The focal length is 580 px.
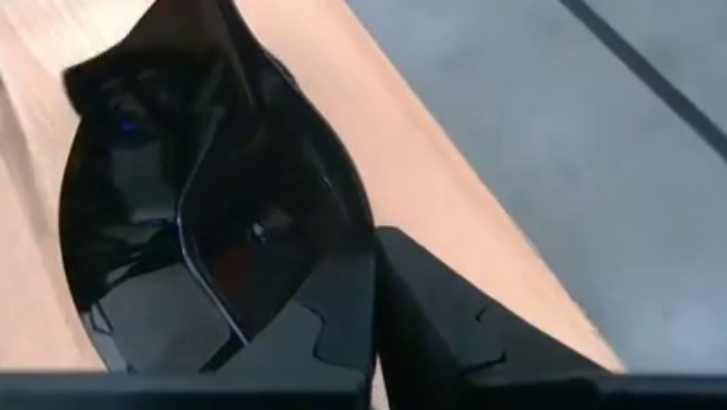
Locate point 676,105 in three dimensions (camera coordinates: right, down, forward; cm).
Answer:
(88.6, -28.6, 170.6)

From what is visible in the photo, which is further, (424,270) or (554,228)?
(554,228)

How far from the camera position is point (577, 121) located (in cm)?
163.1

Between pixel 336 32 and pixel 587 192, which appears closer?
pixel 336 32

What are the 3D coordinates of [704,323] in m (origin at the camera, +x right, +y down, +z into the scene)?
(0.790, 0.273, 1.433)

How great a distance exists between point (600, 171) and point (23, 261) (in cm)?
146.2

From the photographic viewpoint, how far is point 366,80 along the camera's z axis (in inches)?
12.91

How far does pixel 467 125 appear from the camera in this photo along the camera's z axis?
5.157ft

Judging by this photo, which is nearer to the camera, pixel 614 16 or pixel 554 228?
pixel 554 228

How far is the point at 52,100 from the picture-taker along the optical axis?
0.958ft

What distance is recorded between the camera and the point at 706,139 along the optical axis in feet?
5.477

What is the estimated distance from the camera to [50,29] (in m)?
0.313

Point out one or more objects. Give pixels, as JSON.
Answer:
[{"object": "glossy black mini plate", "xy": [195, 185]}]

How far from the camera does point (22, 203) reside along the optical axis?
41.9 cm

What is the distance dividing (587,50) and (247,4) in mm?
1625

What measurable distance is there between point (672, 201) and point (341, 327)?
1.696m

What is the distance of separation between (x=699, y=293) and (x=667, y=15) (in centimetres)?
90.2

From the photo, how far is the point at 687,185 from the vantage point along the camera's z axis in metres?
1.593
